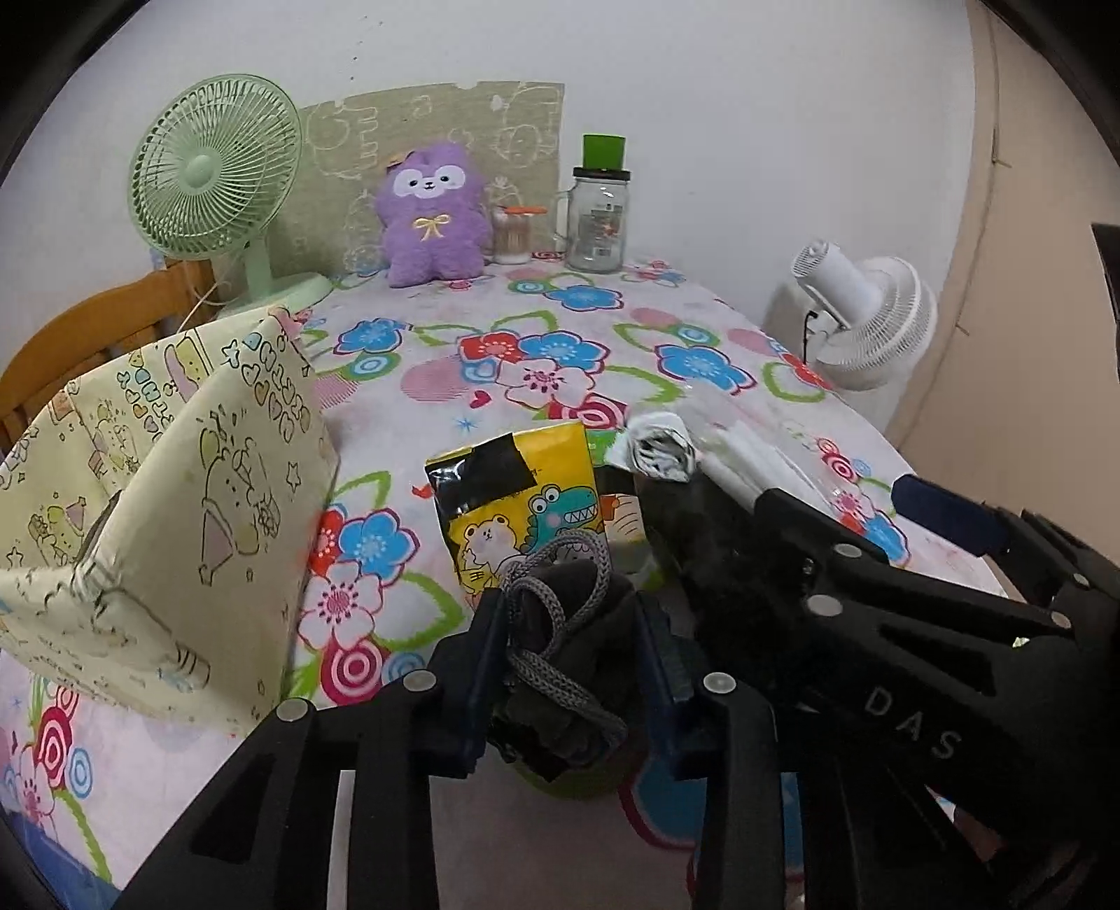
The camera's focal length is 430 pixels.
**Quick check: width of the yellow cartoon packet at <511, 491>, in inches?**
1.9

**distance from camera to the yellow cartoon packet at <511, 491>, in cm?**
12.6

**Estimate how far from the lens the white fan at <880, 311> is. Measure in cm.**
54.1

